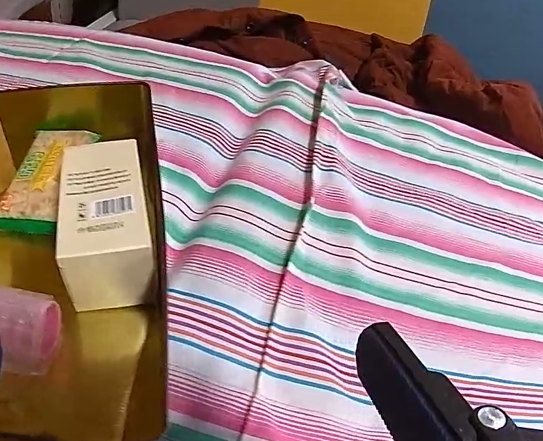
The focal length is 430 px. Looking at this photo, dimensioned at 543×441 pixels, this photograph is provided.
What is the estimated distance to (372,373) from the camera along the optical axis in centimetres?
10.8

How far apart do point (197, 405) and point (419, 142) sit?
1.127ft

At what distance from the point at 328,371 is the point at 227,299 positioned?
76 millimetres

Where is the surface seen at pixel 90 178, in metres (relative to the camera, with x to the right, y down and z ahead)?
(-0.107, -0.025, 0.237)

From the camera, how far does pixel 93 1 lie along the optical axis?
104.4 centimetres

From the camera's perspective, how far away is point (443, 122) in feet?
1.550

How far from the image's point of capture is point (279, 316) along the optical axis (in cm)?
25.8

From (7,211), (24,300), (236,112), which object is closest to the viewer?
(24,300)

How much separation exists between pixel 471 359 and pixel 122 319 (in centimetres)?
23.9

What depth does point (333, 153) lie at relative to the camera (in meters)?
0.367

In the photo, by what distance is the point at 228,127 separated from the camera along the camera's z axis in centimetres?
39.0

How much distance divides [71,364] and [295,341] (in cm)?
13.1

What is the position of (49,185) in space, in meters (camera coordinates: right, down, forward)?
(-0.154, -0.024, 0.271)

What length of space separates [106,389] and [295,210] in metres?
0.187

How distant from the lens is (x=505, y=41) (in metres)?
0.817

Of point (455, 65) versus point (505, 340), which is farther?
point (455, 65)

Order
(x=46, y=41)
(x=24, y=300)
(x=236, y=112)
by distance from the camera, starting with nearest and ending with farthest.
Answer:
(x=24, y=300) < (x=236, y=112) < (x=46, y=41)

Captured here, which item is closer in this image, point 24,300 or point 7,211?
point 24,300

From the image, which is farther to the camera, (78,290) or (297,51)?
(297,51)

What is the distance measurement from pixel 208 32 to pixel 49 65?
0.995 ft

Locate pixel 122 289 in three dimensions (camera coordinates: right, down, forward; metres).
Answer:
(-0.081, 0.039, 0.224)

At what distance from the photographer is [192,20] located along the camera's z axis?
2.233 ft

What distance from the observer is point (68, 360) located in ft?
0.701
